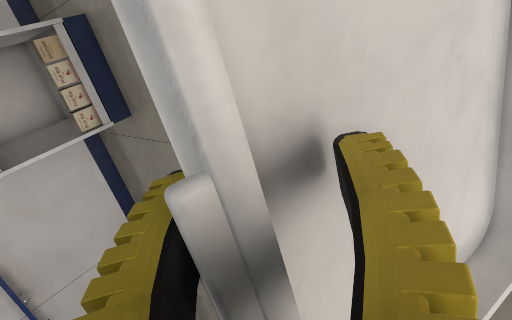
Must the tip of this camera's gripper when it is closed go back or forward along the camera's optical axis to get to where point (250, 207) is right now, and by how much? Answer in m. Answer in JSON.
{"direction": "back", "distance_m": 0.051}

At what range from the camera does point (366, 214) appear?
0.279 feet

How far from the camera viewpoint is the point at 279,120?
0.441ft

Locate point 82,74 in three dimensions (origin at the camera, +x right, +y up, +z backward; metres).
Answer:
(-0.672, 0.331, -1.232)

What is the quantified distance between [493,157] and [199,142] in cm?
27.8

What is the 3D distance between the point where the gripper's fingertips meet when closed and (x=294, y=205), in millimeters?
20

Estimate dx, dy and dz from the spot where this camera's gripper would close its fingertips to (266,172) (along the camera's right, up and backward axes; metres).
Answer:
(-0.001, 0.006, 0.002)

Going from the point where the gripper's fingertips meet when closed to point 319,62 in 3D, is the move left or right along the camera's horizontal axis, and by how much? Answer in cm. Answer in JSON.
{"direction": "right", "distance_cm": 2.2}

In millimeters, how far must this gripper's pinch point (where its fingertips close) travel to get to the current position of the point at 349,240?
74

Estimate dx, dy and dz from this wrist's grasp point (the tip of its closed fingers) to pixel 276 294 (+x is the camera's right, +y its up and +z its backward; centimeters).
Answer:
(0.1, -3.3, 3.7)

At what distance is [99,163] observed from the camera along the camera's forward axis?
183.1cm

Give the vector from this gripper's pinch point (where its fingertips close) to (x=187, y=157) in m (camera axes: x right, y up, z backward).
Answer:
(-0.027, 0.012, 0.043)

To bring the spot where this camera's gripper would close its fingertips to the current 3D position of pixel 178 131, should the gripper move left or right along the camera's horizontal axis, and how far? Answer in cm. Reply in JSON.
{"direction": "left", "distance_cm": 2.8}

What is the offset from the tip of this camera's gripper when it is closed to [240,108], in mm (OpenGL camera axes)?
(-12, 31, 17)

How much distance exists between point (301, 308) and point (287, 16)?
0.482 ft

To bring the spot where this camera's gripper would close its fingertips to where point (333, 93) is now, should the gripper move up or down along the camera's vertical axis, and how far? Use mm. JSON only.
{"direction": "up", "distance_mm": 42}

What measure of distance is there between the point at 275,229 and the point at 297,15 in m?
0.093

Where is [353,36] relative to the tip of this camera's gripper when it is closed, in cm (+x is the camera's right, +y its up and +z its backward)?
(3.9, 6.8, -0.6)

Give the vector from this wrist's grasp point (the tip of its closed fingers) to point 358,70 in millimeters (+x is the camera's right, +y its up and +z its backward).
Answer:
(44, 54, -13)

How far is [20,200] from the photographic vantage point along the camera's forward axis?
1574mm
